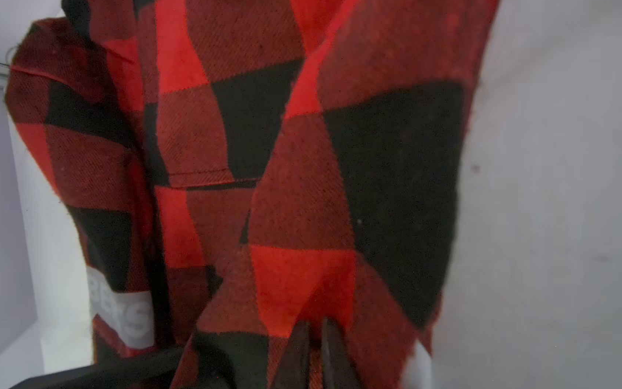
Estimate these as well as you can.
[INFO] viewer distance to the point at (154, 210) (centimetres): 14.1
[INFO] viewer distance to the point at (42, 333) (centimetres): 38.4
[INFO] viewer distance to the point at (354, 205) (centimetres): 7.8
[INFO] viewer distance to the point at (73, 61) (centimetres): 13.5
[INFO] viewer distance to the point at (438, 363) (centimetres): 7.8
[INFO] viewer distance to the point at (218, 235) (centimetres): 11.9
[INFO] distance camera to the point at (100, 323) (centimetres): 13.7
